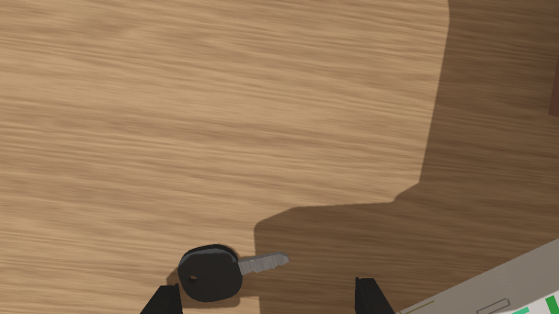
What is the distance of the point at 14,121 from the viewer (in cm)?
12.1

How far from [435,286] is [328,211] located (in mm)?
61

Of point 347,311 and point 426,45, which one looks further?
point 347,311

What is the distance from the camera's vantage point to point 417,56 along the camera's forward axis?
0.381ft

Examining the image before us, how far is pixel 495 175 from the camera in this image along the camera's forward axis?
13.0 centimetres

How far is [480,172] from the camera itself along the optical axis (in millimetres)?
129

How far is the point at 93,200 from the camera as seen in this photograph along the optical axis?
13.1cm

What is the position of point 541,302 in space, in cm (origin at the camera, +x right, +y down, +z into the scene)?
(11.8, 6.5, 14.8)

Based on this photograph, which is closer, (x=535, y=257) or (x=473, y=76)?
(x=473, y=76)

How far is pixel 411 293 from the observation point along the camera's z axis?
146 millimetres

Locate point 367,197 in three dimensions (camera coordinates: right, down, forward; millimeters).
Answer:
(35, 16, 132)

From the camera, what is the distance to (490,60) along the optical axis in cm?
11.7

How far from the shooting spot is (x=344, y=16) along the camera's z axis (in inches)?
4.41

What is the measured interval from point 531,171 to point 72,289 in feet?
0.631

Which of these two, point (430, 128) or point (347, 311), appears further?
point (347, 311)

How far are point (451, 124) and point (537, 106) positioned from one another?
1.24 inches
